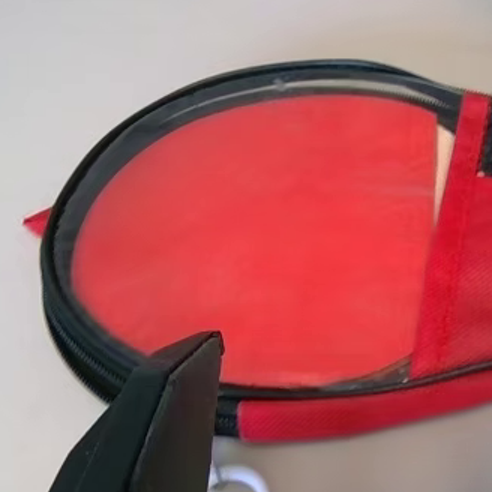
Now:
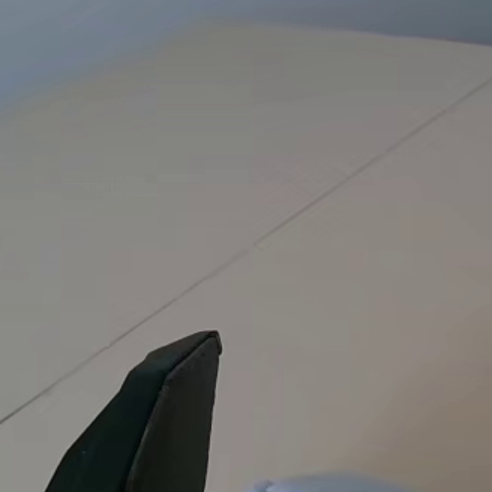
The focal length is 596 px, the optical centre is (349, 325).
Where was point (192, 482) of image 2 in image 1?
on the gripper
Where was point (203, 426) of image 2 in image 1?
on the gripper
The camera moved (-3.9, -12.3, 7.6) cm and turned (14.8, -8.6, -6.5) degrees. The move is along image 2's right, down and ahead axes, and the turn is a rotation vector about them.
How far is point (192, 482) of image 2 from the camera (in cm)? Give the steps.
In image 1: it moves with the camera, so can't triangulate
Depth ~ 10.2 cm
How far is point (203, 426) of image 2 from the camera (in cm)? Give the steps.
In image 1: it moves with the camera, so can't triangulate
Depth ~ 11.1 cm
